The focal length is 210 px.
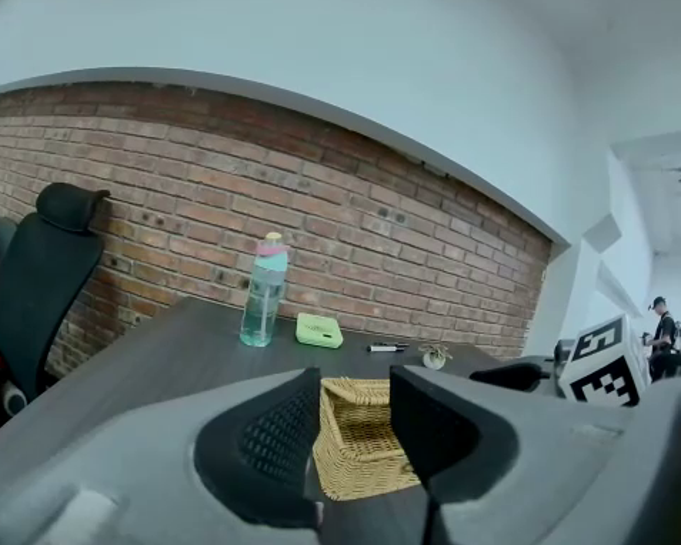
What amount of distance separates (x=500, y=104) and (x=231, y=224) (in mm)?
1176

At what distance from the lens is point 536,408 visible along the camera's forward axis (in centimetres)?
5.0

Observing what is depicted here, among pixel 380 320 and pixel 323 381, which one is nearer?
pixel 323 381

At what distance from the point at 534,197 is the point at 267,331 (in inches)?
46.92

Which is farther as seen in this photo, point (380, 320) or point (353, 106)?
point (380, 320)

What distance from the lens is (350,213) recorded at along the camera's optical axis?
72.5 centimetres

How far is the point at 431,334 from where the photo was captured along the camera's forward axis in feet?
2.838

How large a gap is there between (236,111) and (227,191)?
11.19 inches

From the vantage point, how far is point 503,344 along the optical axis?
984 millimetres

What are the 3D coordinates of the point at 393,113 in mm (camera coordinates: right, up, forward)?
(156, 498, 561)

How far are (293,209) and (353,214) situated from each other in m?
0.204

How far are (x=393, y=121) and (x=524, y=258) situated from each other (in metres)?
1.002

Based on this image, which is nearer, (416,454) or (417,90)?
(416,454)

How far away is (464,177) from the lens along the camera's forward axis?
697 millimetres

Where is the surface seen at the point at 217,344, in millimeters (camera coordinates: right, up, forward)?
(-285, -167, 460)

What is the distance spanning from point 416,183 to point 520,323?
3.359 ft

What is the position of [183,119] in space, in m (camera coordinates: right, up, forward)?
(-0.558, 0.518, 0.565)

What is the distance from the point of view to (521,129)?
66.3 centimetres

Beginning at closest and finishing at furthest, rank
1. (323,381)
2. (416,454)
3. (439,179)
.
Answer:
1. (416,454)
2. (323,381)
3. (439,179)

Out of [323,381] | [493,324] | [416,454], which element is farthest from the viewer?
[493,324]

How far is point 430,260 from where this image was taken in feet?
2.667

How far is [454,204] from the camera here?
2.616 feet

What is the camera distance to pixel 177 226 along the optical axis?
62.5 cm
